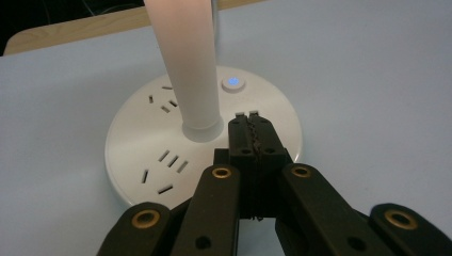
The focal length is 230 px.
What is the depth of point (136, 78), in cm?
20.9
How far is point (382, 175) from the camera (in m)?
0.147
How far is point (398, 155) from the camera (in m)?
0.156
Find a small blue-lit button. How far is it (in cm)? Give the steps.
Pixel: (232, 82)
Endpoints: (222, 84), (244, 84)
Size in pixels = 244 - 222 = 22 px
Actual size: about 1.5 cm
Depth = focal length * actual size / size in pixels = 230 * 1.5 / 22 = 15.7 cm
